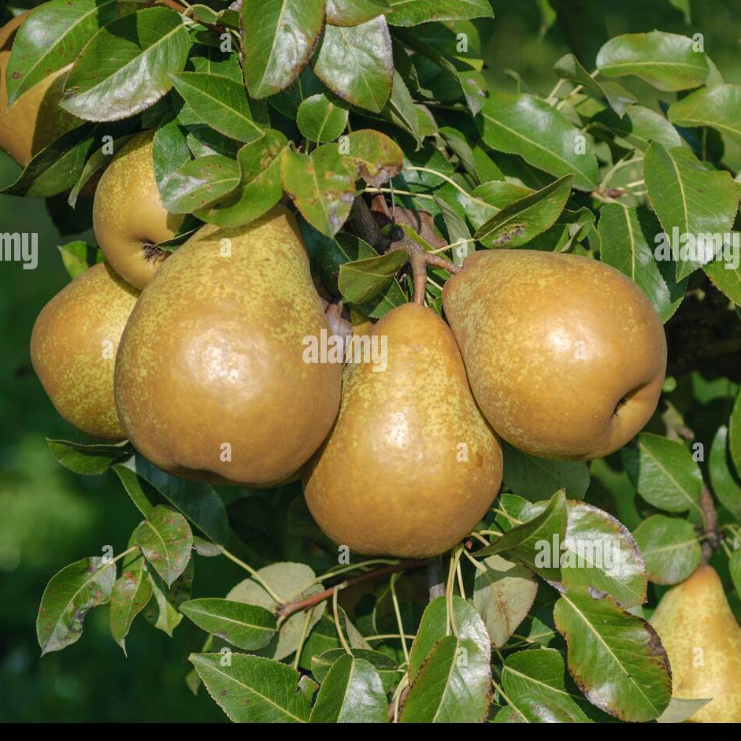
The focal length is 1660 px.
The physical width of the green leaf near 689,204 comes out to 33 mm.
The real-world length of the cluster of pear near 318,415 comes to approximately 229 mm.
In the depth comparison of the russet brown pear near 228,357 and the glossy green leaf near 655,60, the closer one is the russet brown pear.
